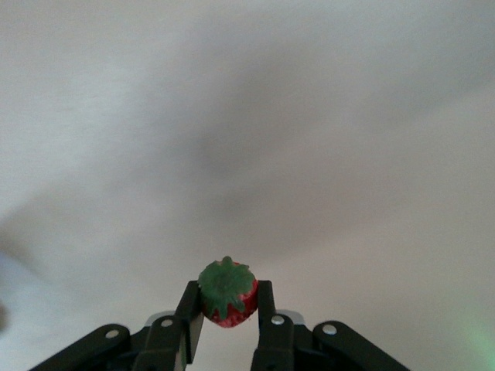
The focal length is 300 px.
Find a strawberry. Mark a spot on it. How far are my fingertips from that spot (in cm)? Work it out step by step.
Where the fingertips would meet: at (229, 295), depth ≈ 16.4 cm
Strawberry: at (227, 284), depth ≈ 14.3 cm
Ahead = object depth - fingertip depth = 14.3 - 16.4 = -2.1 cm
Right of the fingertips ≈ 0.0 cm
Down from the fingertips ≈ -1.3 cm
Total distance = √(ahead² + right² + down²) = √((-2.1)² + 0.0² + (-1.3)²) = 2.5 cm
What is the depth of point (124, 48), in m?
0.267
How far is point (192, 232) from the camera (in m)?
0.380
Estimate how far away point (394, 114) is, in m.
0.266
